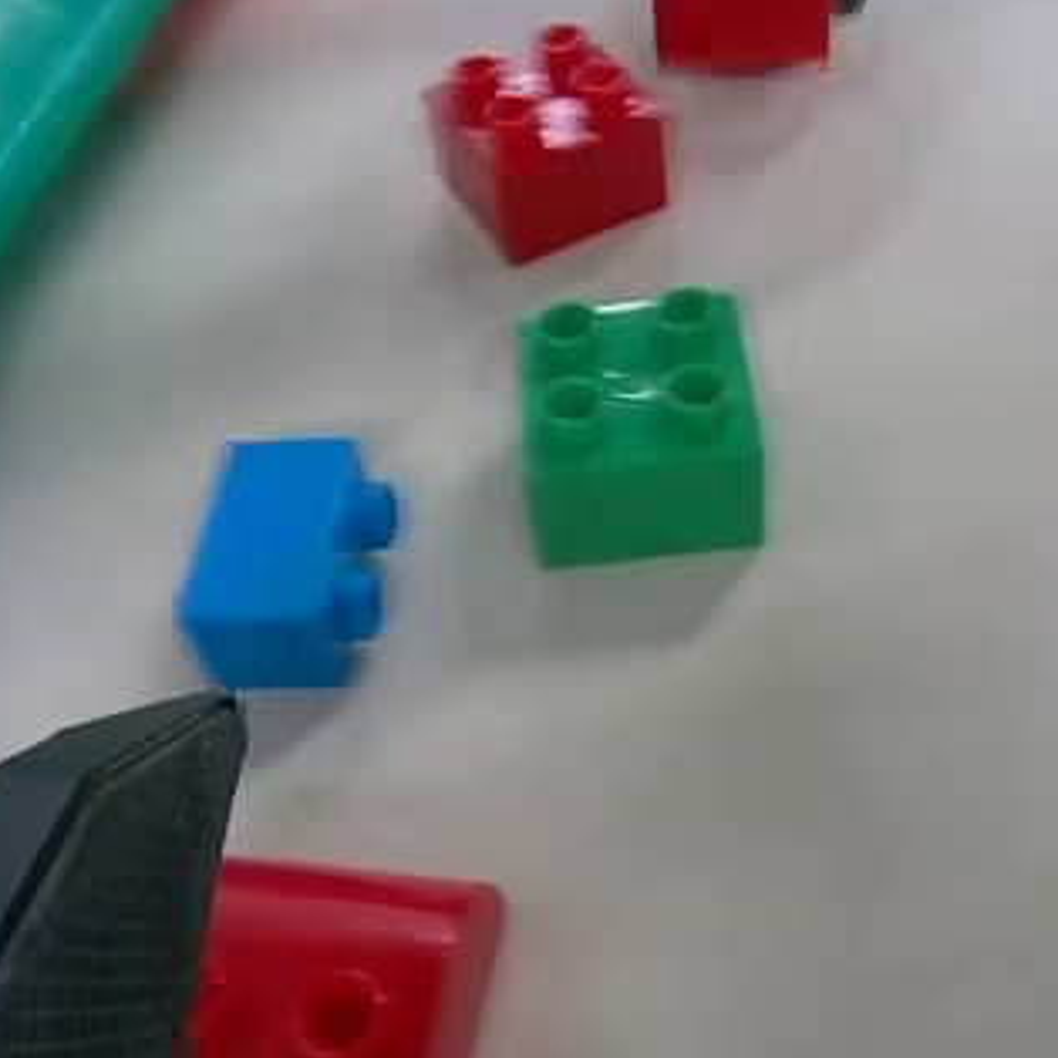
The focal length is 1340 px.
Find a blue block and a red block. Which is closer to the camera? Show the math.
Blue block: pixel (277, 608), depth ≈ 16.8 cm
Red block: pixel (554, 146), depth ≈ 21.6 cm
Compare the depths: 16.8 < 21.6
Closer: blue block
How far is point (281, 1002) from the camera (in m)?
0.128
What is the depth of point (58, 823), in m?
0.074
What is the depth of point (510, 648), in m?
0.173
